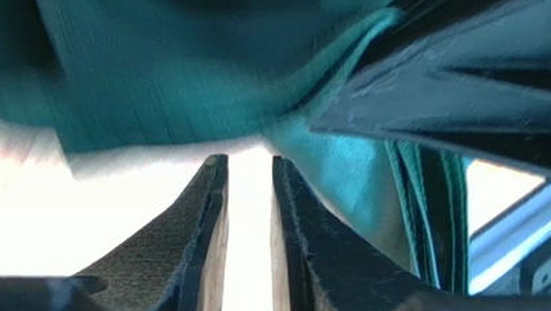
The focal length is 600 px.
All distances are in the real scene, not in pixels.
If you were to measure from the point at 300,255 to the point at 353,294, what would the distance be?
0.061 feet

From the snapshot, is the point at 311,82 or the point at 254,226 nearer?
the point at 311,82

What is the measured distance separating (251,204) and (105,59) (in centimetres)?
9.2

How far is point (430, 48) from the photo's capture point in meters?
0.135

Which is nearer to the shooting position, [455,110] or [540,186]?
[455,110]

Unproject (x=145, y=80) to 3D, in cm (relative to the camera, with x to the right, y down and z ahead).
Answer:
(-3.2, -1.8, 14.5)

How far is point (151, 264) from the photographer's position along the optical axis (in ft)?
0.275

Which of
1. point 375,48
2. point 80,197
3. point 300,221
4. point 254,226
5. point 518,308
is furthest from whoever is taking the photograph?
point 254,226

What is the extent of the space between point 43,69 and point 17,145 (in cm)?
2.5

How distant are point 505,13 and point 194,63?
0.074 metres

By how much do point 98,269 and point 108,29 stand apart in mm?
80

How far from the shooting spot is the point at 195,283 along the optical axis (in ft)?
0.271

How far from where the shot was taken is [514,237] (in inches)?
13.44

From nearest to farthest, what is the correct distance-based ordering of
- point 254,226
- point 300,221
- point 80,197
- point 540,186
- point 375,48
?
point 300,221
point 375,48
point 80,197
point 254,226
point 540,186

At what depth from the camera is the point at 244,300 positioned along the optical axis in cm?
24.3

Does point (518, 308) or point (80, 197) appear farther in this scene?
point (80, 197)

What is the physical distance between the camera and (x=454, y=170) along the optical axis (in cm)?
18.0

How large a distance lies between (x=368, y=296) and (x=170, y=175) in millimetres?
128

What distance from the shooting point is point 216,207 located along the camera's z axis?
117 mm

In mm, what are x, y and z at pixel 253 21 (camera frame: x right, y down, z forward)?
(-7, -38, 169)

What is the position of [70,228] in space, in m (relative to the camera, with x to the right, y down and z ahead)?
(-0.062, 0.022, 0.181)

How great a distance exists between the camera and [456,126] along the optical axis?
6.10 inches

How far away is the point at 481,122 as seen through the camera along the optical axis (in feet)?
0.500
